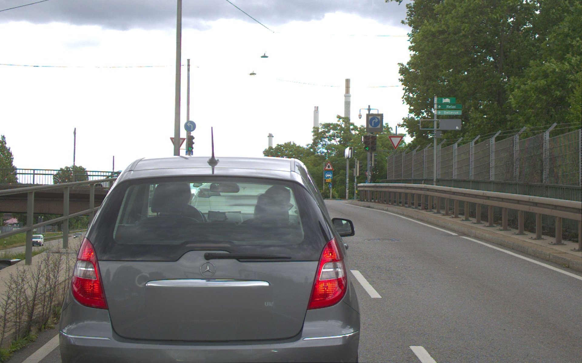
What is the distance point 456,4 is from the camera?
123 ft

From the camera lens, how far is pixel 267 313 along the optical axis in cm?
575

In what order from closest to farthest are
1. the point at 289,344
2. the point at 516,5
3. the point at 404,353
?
the point at 289,344 → the point at 404,353 → the point at 516,5

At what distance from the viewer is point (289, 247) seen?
583 centimetres

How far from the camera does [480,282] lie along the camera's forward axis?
13.7m

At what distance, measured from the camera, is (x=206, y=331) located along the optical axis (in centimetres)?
569

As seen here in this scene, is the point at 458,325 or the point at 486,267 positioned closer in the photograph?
the point at 458,325

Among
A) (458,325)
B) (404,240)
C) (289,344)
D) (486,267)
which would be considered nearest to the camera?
(289,344)

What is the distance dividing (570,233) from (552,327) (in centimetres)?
1119

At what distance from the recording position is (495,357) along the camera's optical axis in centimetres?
843

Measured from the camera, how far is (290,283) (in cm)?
577

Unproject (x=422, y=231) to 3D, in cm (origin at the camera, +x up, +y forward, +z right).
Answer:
(-125, 2403, 310)

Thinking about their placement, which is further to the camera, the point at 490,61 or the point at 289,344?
the point at 490,61

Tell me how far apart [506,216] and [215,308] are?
66.7 feet

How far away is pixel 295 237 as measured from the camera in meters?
6.10

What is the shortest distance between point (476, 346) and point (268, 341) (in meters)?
3.76

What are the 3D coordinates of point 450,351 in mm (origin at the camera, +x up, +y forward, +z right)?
(-1445, 8666, 1348)

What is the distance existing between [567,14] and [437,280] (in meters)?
23.4

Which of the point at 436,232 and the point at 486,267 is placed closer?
the point at 486,267

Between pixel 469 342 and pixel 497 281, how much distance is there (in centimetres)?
477

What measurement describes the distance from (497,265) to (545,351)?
7.38 meters

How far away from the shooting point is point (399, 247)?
1921cm

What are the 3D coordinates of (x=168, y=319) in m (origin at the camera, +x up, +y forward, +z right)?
(-0.79, 5.78, -0.67)
